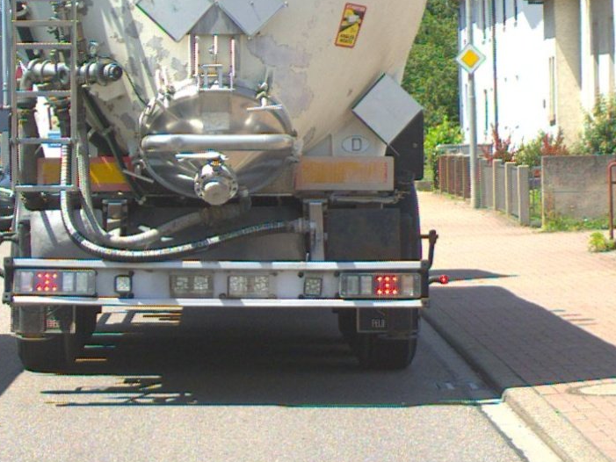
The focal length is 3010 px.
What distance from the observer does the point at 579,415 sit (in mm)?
15490

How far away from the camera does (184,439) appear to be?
14.7 m

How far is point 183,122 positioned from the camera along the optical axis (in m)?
16.2

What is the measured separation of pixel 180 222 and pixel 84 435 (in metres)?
2.24

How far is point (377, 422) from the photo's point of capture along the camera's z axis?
15722 mm

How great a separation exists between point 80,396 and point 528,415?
8.74 feet

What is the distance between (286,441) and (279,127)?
2148 millimetres

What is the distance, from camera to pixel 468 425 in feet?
50.9

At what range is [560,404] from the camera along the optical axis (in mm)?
16036

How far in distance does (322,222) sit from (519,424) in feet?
5.51

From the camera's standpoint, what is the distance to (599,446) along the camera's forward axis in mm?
14051

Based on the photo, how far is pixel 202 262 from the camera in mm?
16136

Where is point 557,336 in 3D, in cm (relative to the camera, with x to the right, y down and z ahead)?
(175, 74, 2119)

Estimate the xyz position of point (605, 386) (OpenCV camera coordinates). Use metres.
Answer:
(1.66, 0.86, 16.85)

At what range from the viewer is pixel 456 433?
15.0m

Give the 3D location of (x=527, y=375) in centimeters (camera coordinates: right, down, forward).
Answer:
(130, 85, 1796)
